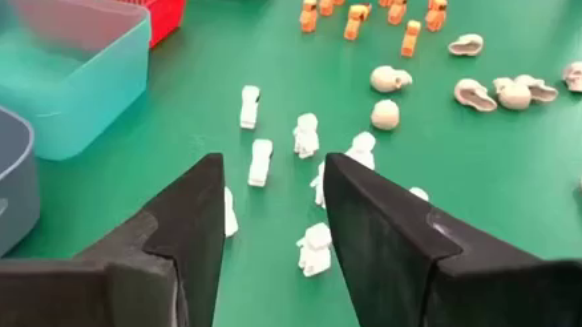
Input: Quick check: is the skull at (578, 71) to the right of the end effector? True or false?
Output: True.
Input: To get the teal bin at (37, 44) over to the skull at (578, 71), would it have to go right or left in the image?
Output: Right.
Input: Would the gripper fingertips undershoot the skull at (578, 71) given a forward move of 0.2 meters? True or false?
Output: True.
